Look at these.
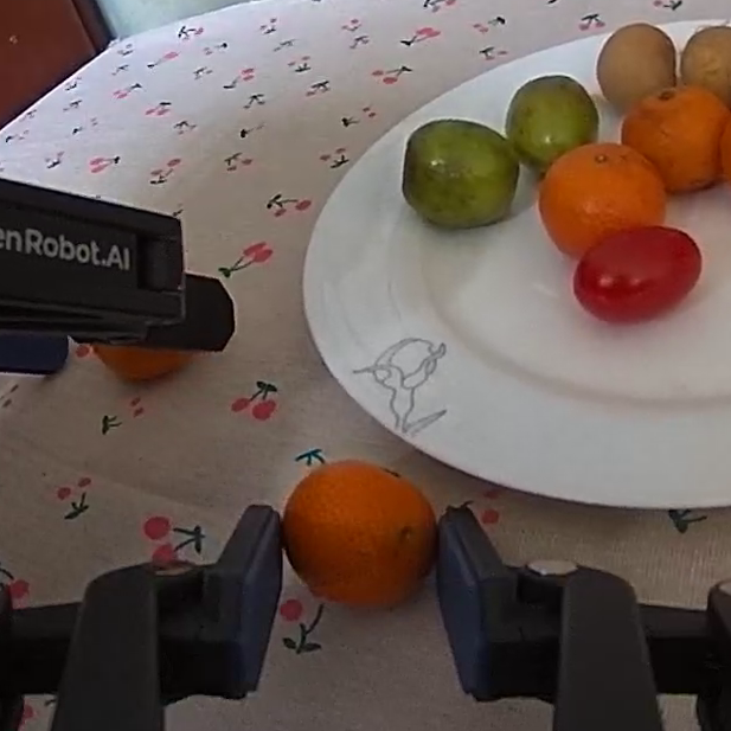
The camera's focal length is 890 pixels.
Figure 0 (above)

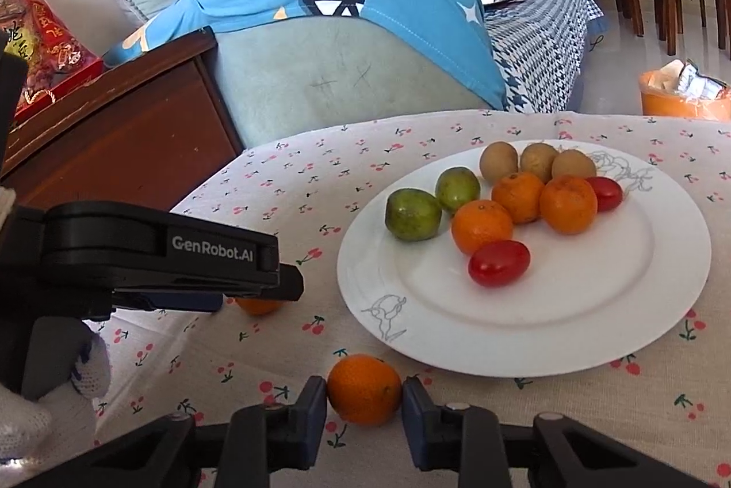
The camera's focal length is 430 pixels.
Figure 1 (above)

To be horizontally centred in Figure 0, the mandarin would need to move left.
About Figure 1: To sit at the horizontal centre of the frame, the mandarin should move left.
